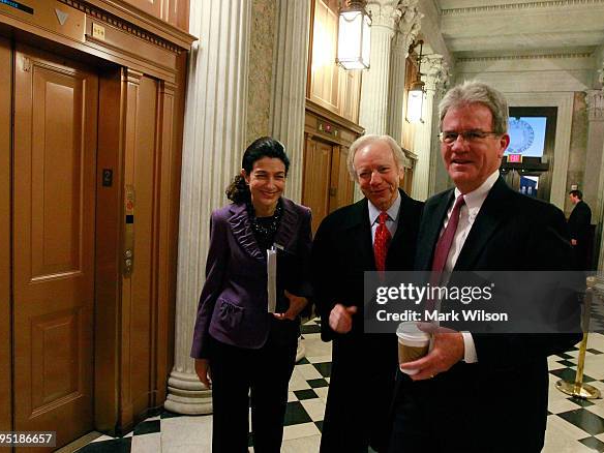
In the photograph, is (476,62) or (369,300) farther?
(476,62)

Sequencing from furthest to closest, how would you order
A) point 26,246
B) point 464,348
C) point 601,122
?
point 601,122 → point 26,246 → point 464,348

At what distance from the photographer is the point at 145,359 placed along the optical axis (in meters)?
3.14

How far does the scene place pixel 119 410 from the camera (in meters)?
2.93

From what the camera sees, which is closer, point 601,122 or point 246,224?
point 246,224

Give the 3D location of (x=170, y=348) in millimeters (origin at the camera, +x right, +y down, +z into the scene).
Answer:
(-989, 912, 3338)

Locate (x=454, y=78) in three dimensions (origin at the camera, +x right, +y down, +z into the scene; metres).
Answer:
(5.26, -5.11, 15.21)

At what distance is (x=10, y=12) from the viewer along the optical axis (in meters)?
2.09

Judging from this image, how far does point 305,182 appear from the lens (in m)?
5.72

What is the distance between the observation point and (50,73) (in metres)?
2.51

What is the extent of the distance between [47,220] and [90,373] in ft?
3.51

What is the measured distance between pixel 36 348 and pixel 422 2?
33.6ft

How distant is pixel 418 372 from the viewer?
1246 mm

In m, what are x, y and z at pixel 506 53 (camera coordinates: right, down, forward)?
(6.74, -5.71, 14.55)

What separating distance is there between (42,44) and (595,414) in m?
4.83

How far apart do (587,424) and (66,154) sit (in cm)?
430

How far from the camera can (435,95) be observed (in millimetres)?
12487

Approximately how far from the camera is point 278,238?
209 centimetres

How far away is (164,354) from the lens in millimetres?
3274

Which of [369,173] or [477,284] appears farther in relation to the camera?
[369,173]

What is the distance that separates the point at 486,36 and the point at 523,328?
13.5 meters

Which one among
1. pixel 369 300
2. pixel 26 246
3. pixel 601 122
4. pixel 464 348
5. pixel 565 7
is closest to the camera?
pixel 464 348

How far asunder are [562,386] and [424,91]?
287 inches
